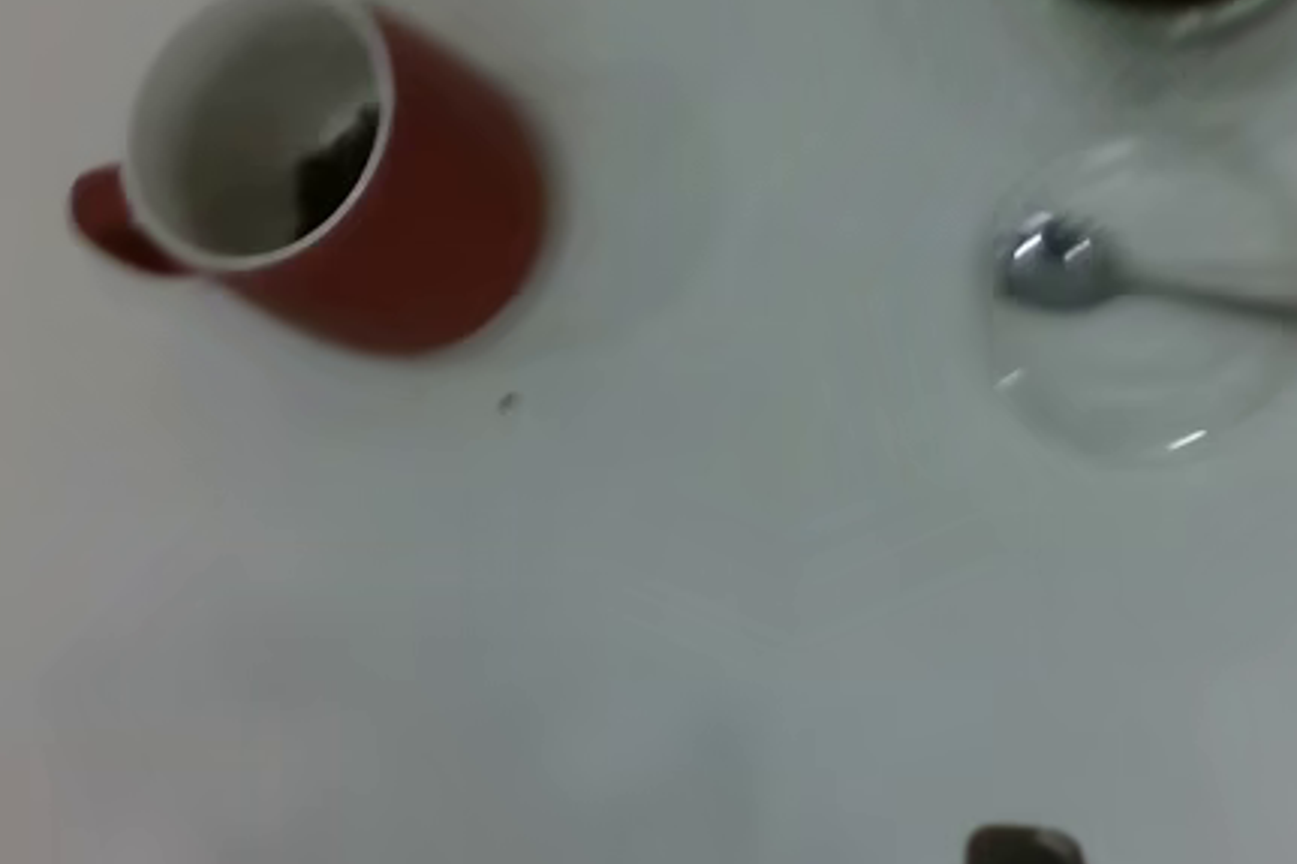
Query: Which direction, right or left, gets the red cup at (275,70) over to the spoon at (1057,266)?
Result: right
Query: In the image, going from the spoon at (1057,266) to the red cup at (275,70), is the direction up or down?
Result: up
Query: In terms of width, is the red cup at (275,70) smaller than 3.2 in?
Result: no
